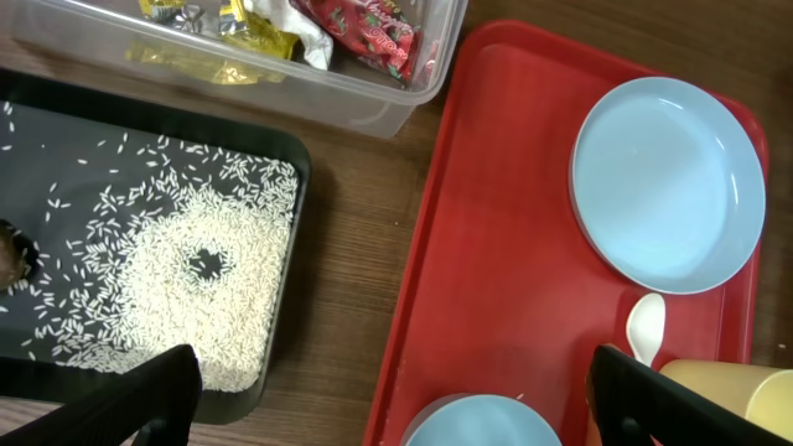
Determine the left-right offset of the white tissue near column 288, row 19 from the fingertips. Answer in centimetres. 7.6 centimetres left
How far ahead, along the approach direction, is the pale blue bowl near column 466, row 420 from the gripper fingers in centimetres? roughly 13.0 centimetres
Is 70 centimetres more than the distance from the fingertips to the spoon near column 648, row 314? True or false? true
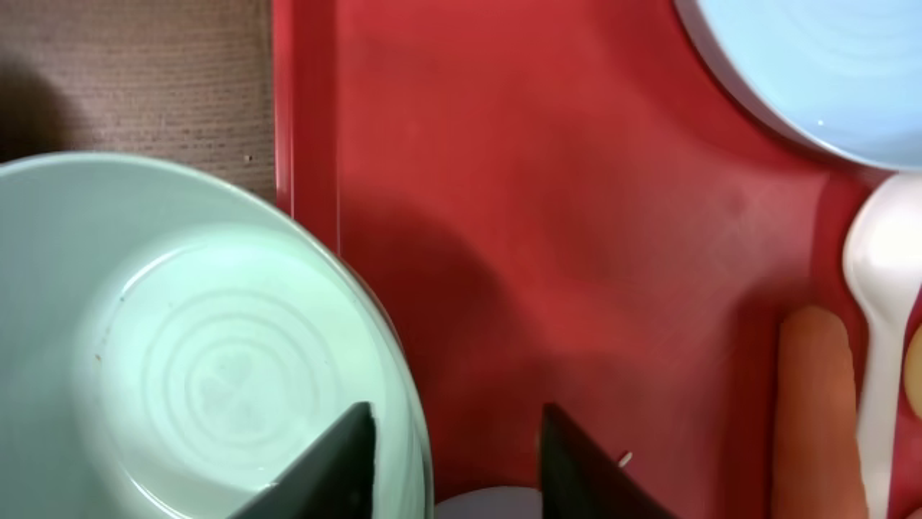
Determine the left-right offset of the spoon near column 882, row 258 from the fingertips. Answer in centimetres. 15.1 centimetres right
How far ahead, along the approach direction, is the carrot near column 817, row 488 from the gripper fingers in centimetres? roughly 3.5 centimetres
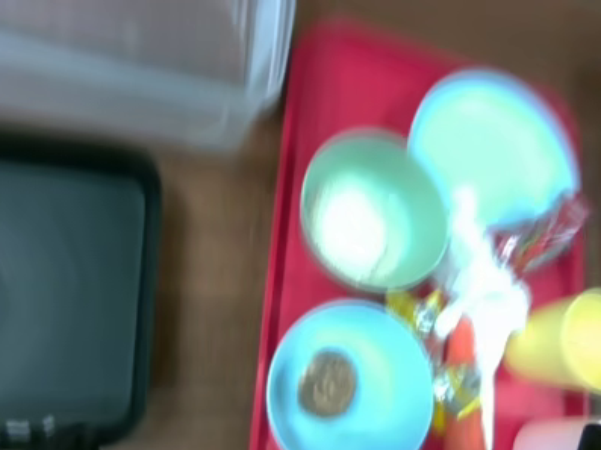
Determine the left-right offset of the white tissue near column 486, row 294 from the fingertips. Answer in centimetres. 11.1 centimetres right
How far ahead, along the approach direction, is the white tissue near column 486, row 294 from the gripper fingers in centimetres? roughly 25.9 centimetres
